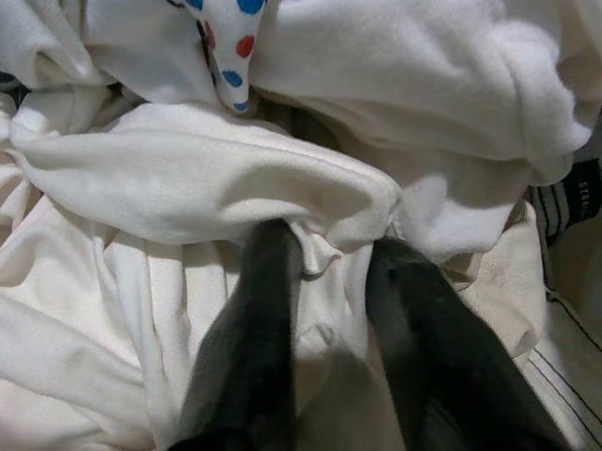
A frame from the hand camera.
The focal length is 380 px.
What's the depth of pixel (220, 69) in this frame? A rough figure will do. 8 cm.
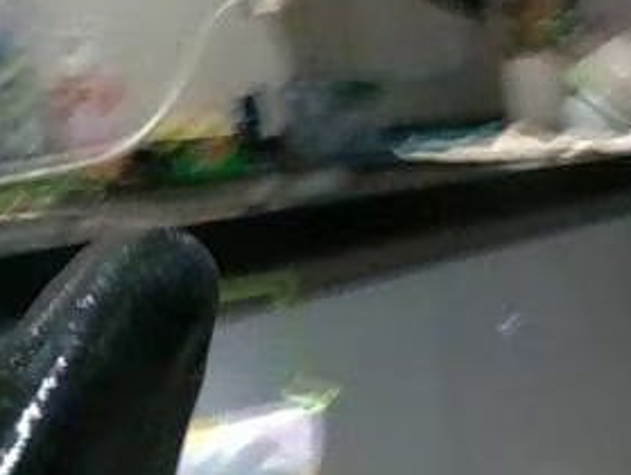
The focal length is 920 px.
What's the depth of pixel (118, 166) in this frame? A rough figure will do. 89 cm.
